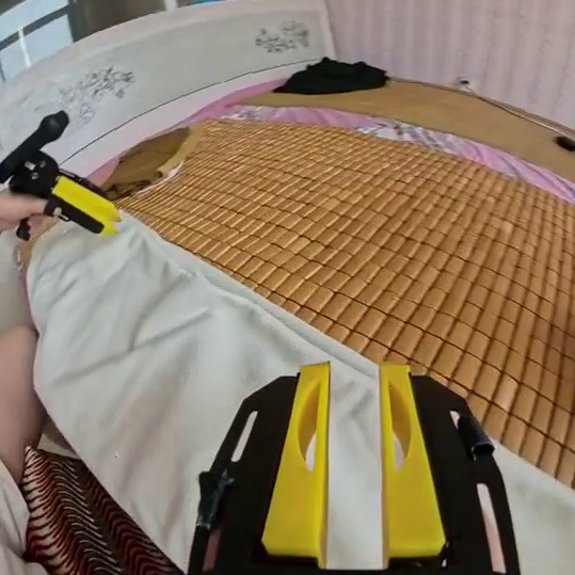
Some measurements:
The scene depth at the spot at column 312, row 277 is 0.411 m.
Between the spot at column 169, row 159 and the spot at column 548, row 437, the more distant from the lens is the spot at column 169, row 159.
The distance from the camera to the spot at column 441, row 189 comes out to 0.534 m.
Between the spot at column 556, row 525 and the spot at column 121, row 272, the one more in the foreground is the spot at column 556, row 525.
